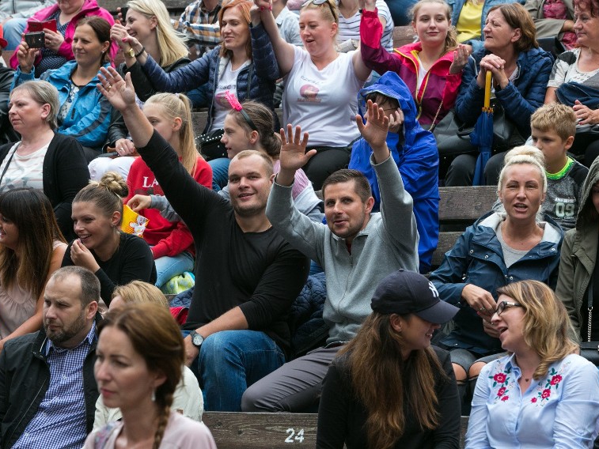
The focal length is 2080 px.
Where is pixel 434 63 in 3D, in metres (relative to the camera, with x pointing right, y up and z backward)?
(0.89, 1.07, -13.73)

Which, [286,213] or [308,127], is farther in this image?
[308,127]

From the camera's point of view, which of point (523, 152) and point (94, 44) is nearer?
point (523, 152)

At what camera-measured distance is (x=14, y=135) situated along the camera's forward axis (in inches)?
603

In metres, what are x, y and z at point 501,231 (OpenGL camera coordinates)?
(0.98, -0.03, -10.04)

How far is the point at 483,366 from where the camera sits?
29.0 ft

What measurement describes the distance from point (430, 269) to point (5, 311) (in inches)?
100

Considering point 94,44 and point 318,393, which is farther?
point 94,44

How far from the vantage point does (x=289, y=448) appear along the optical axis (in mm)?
8750

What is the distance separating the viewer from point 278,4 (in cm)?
1575

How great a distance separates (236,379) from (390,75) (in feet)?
9.20

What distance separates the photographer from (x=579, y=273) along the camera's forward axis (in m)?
9.50

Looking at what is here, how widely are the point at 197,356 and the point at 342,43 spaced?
649 centimetres

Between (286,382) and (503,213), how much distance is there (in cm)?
174

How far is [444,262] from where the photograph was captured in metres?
10.1

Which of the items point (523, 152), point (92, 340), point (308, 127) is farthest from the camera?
point (308, 127)

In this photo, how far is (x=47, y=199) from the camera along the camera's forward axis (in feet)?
34.3

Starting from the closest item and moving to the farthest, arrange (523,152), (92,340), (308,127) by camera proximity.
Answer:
(92,340)
(523,152)
(308,127)

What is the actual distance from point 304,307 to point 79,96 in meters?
5.11

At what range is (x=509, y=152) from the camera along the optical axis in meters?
10.7

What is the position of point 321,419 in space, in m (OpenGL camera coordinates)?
(0.08, -0.72, -7.70)

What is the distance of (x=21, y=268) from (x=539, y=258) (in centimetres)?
257

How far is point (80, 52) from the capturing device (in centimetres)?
1490
